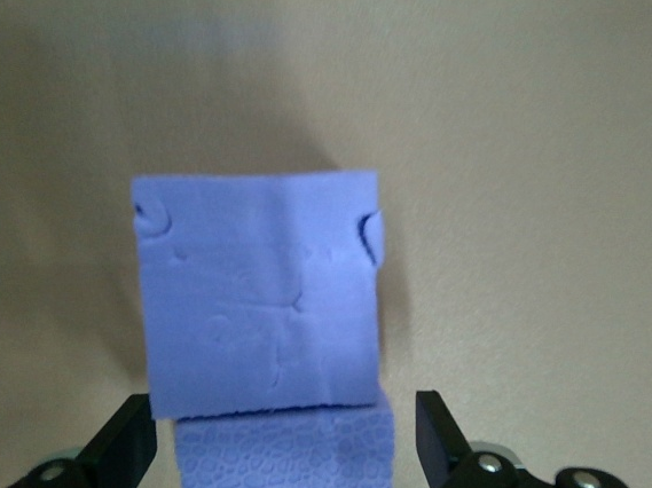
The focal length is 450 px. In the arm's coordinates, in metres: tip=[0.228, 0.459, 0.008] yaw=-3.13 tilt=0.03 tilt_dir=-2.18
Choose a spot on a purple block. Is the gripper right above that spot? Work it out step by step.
Purple block: pixel (321, 457)
Where the gripper would land: (286, 400)
Offset right in the image: about 0.011 m
Offset up in the image: about 0.006 m (measured parallel to the ground, though from here the point appears below the landing spot)
Image right, in the arm's axes = (cos(yaw), sin(yaw)) = (cos(-3.13), sin(-3.13)) = (-1.000, -0.012)
Image up, in the arm's axes = (-sin(yaw), cos(yaw)) = (0.012, -1.000)
Move = offset right * image right + offset up * image up = 0.011 * (-1.000, -0.012) + 0.006 * (0.012, -1.000) = (-0.011, -0.006) m
Target = tip + move = (0.228, 0.459) + (-0.011, -0.006) = (0.217, 0.453) m
Length of the move = sqrt((-0.011)^2 + (-0.006)^2) = 0.013 m
Lined up (within 0.02 m)? 0.013 < 0.02, so yes
